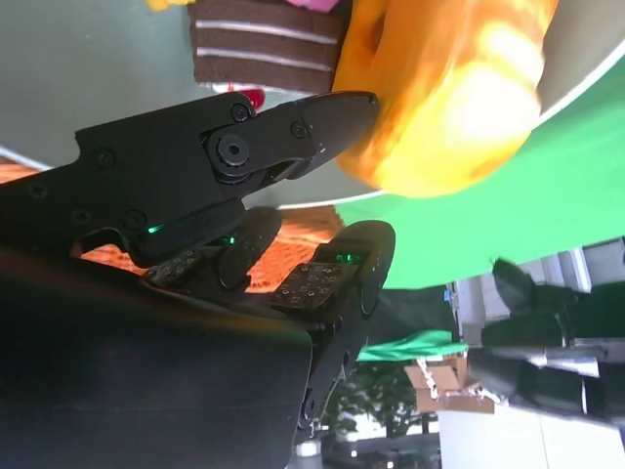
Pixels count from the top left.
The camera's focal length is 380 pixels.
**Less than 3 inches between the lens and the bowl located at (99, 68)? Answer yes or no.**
No

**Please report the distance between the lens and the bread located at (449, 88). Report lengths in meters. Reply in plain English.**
The bread located at (449, 88) lies at roughly 0.109 meters from the camera.

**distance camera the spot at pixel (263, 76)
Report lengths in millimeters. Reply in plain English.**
The camera is separated from the spot at pixel (263, 76) by 158 millimeters.

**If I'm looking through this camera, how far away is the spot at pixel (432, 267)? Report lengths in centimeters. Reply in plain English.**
The spot at pixel (432, 267) lies at roughly 63.4 centimeters from the camera.

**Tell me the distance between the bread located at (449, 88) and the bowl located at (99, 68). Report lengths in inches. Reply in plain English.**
The segment joining the bread located at (449, 88) and the bowl located at (99, 68) has a length of 5.4 inches.

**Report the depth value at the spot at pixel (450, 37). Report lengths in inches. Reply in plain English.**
In this image, the depth of the spot at pixel (450, 37) is roughly 4.2 inches.

